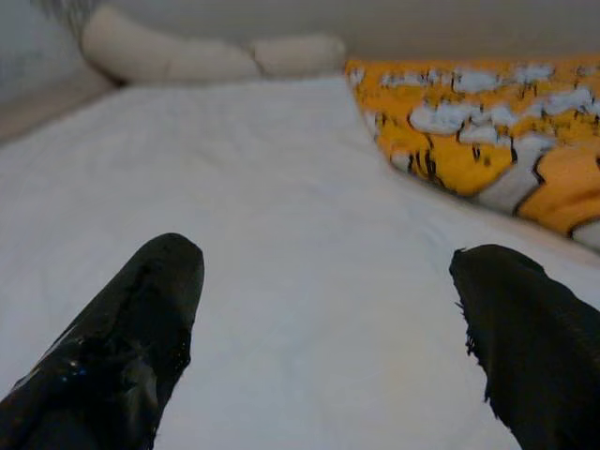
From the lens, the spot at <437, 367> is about 28.4 cm away.
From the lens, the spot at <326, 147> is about 63.8 cm away.
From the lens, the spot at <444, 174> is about 47.2 cm away.
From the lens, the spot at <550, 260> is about 37.1 cm away.
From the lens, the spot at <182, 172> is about 58.8 cm away.
